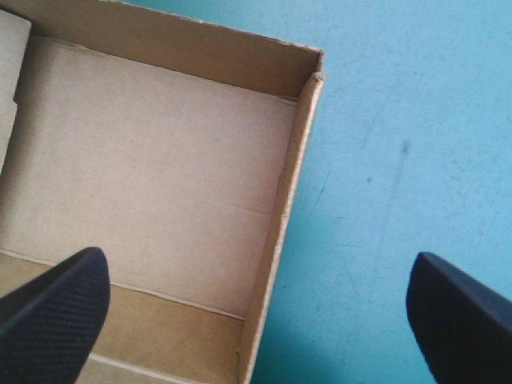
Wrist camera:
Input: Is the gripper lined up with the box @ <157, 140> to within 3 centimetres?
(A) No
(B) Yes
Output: (A) No
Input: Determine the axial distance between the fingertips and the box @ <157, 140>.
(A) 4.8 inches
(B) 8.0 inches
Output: (B) 8.0 inches
